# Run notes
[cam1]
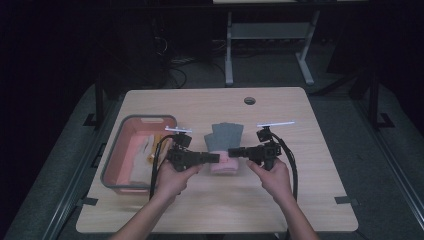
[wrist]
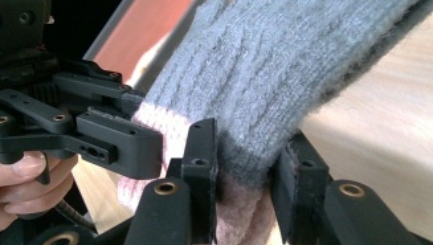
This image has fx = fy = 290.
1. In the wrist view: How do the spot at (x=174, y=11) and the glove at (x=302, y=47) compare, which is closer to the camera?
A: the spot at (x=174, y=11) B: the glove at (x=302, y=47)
B: the glove at (x=302, y=47)
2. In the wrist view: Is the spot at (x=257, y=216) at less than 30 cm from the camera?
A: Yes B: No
A: Yes
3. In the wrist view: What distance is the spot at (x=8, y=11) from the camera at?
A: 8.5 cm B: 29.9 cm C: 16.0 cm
C: 16.0 cm
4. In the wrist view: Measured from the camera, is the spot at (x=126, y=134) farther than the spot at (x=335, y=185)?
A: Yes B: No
A: Yes
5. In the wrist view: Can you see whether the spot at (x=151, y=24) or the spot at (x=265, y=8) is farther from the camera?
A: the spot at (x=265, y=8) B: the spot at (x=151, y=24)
B: the spot at (x=151, y=24)
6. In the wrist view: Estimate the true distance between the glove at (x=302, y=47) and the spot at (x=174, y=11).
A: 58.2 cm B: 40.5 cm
B: 40.5 cm
